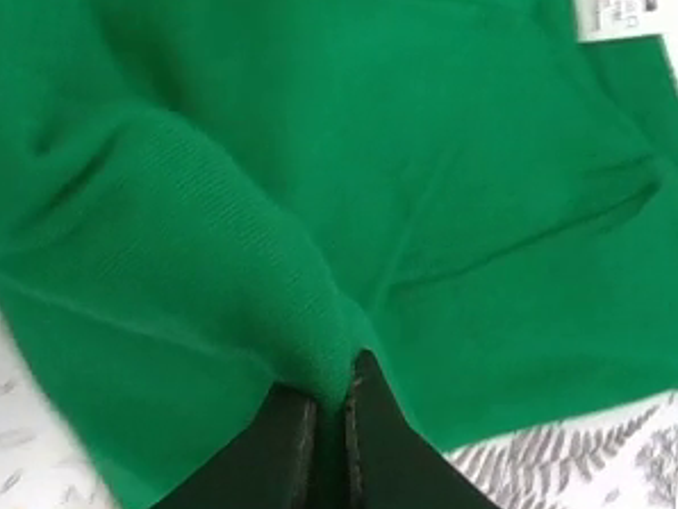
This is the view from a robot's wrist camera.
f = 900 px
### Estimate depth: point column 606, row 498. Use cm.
30.7

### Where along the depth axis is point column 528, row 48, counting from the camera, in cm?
28.2

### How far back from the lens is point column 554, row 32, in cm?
28.3

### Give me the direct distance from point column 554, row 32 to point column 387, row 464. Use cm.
21.9

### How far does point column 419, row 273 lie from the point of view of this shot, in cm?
27.9

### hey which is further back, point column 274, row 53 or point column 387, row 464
point column 274, row 53

